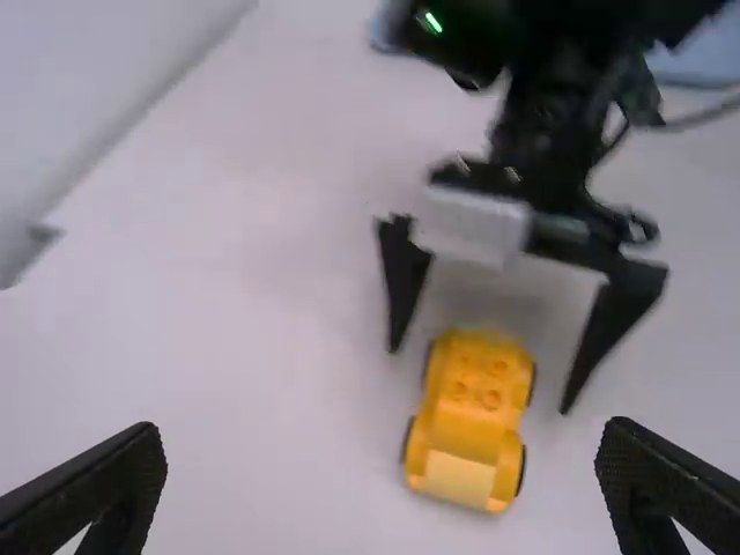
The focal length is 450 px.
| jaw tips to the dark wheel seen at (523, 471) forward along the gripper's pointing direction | 10.0 cm |
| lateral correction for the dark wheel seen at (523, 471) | right |
